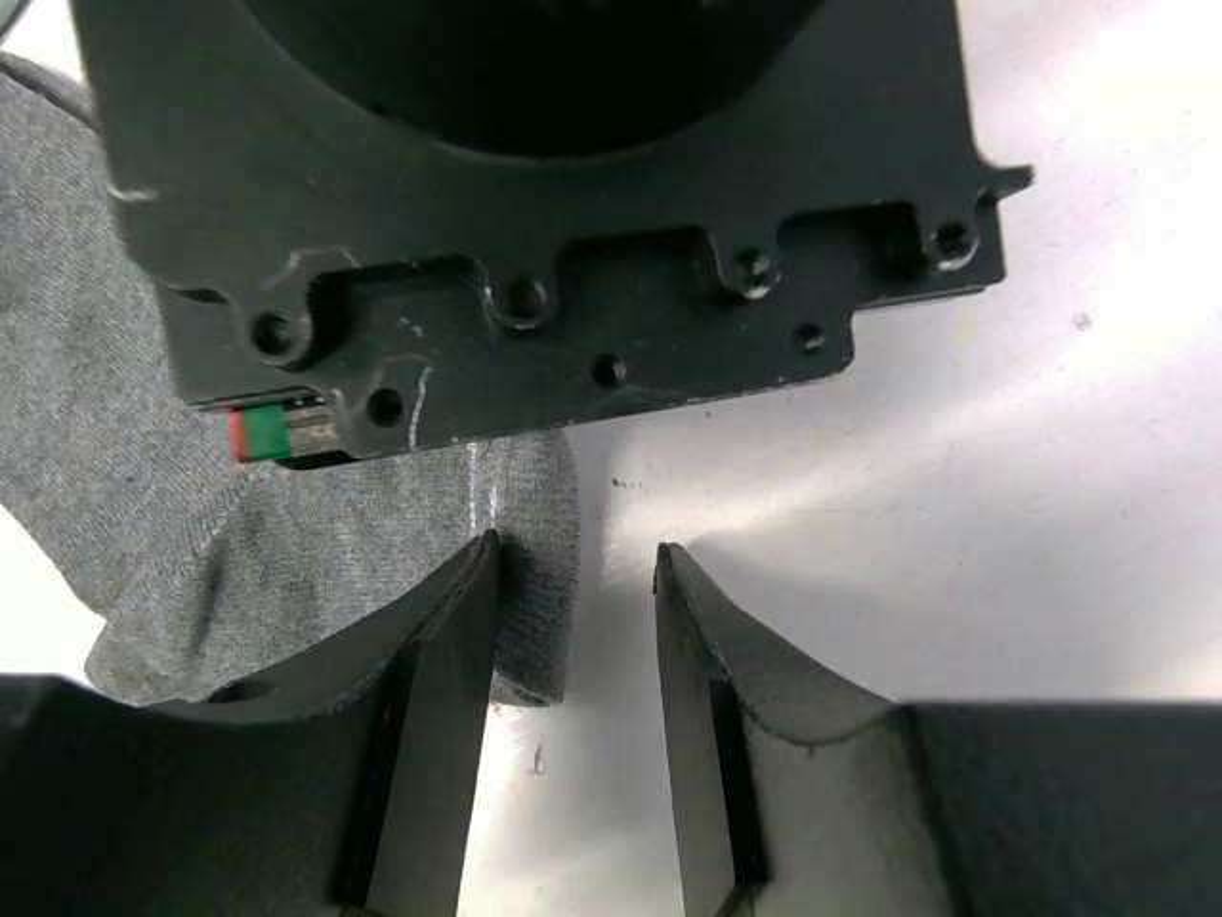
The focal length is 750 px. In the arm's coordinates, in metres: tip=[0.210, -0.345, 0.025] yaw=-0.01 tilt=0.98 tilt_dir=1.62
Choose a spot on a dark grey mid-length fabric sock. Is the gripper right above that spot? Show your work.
Dark grey mid-length fabric sock: at (218, 568)
Spot straight below the gripper: (581, 551)
Error right in the picture ≈ -0.079 m
Error up in the picture ≈ -0.005 m
Picture right, in the arm's axes = (cos(yaw), sin(yaw)) = (cos(-0.01), sin(-0.01)) = (1.000, -0.010)
Picture up, in the arm's axes = (-sin(yaw), cos(yaw)) = (0.010, 1.000)
Move = error right × picture right + error up × picture up = -0.079 × (1.000, -0.010) + (-0.005) × (0.010, 1.000) = (-0.079, -0.004) m
New position = tip + move = (0.210, -0.345) + (-0.079, -0.004) = (0.131, -0.349) m
Length of the move = √((-0.079)² + (-0.004)²) = 0.079 m
Lined up (within 0.02 m)? 0.079 ≥ 0.02, so no
